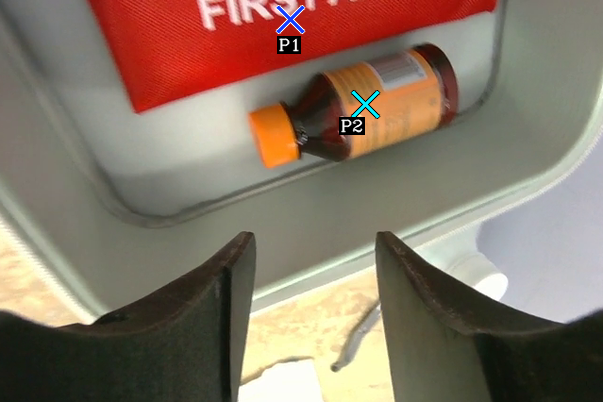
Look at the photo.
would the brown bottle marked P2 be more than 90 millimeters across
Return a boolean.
False
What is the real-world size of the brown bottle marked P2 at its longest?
100 millimeters
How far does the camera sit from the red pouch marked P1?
177 millimeters
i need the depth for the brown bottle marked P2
182 millimeters
